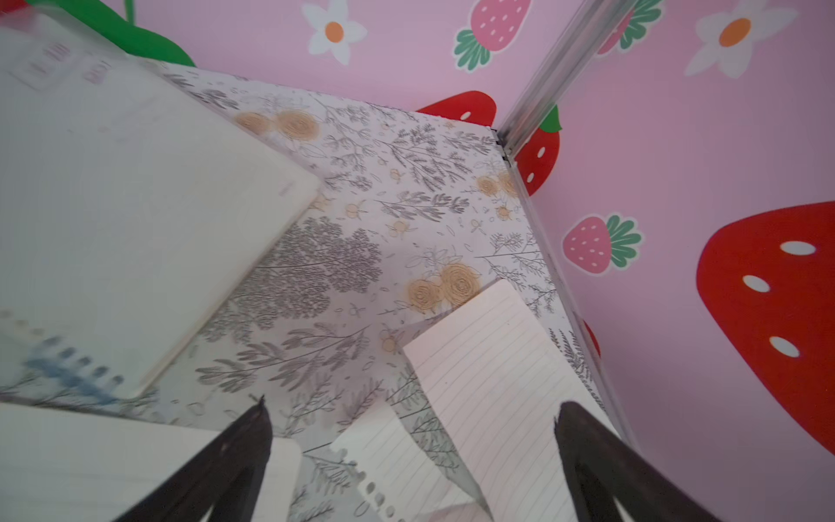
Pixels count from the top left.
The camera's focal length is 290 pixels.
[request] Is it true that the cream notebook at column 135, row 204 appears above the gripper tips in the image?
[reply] Yes
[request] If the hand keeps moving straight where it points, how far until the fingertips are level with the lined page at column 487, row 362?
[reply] About 13.6 cm
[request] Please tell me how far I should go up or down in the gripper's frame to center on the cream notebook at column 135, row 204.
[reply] Up 2.8 cm
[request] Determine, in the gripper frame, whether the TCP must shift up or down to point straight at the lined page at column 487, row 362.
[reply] Down
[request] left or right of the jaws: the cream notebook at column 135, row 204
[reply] Left
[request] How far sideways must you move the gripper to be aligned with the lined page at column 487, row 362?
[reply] Right 6.7 cm
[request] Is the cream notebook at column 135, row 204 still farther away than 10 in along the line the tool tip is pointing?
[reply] No
